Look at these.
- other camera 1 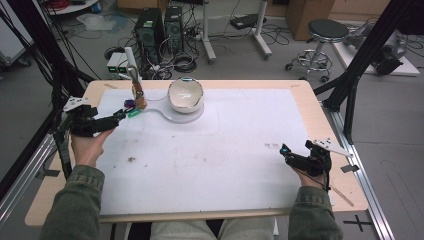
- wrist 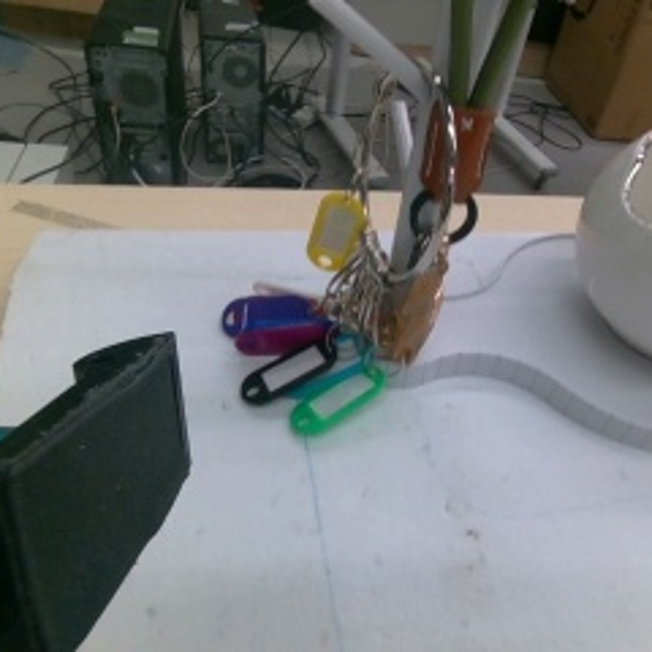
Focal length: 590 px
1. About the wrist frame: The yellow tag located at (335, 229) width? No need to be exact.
~0.02m
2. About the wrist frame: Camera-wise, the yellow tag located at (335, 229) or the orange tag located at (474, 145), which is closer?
the orange tag
